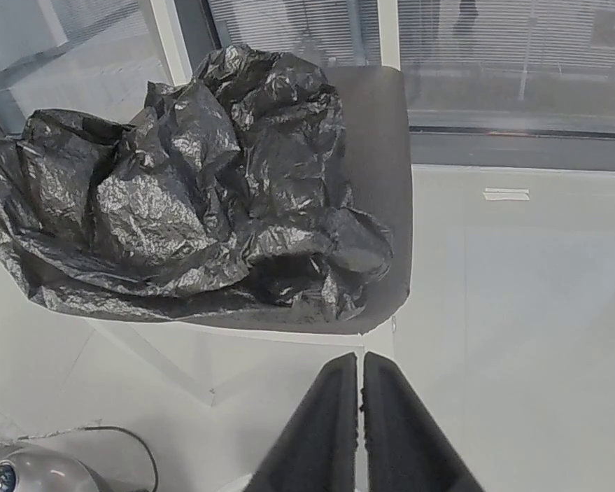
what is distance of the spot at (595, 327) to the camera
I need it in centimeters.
55.6
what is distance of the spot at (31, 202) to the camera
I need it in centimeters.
25.7
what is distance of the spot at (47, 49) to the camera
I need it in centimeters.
108.0
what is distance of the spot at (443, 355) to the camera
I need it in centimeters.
61.8
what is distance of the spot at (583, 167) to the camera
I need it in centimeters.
76.0
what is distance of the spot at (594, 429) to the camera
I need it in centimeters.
46.2
